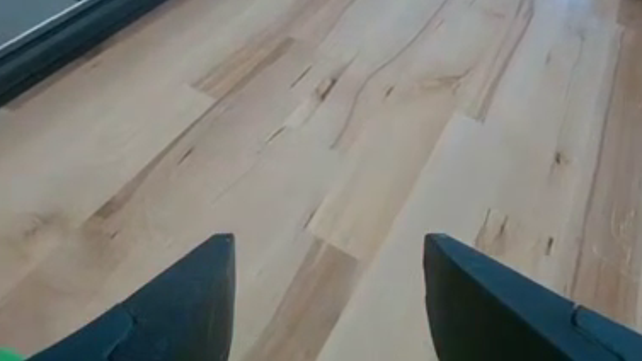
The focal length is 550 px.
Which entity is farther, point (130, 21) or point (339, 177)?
point (130, 21)

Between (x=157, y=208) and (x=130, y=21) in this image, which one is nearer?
(x=157, y=208)

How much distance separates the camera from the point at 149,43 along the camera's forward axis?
0.373 metres

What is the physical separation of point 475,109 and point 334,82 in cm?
10.0

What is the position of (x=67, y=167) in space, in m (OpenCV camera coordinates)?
(-0.138, -0.007, 0.292)

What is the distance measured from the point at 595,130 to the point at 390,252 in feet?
0.660

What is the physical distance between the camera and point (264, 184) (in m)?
0.310

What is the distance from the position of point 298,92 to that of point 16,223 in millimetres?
189

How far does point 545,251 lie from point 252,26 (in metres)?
0.252

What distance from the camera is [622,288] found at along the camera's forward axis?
1.011 feet

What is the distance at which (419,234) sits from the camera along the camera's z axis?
1.007 ft

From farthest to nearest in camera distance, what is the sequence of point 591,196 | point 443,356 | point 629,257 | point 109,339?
1. point 591,196
2. point 629,257
3. point 443,356
4. point 109,339

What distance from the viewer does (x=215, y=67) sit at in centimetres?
36.8

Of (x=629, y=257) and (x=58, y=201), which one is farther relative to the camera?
(x=629, y=257)

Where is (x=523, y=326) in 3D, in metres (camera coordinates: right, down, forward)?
(0.026, 0.019, 0.073)

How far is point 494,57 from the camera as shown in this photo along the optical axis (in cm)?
43.8

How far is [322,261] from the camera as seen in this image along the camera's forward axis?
284 mm

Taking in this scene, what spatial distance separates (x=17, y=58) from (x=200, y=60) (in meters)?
0.113

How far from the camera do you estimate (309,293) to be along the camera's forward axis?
27.0 cm

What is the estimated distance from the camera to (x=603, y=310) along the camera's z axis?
0.296m

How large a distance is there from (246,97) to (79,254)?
14.7 centimetres

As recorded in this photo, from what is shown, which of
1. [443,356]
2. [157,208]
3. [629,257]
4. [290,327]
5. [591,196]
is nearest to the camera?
[443,356]

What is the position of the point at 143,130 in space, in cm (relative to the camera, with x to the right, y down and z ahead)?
(-10.5, -3.0, 32.0)
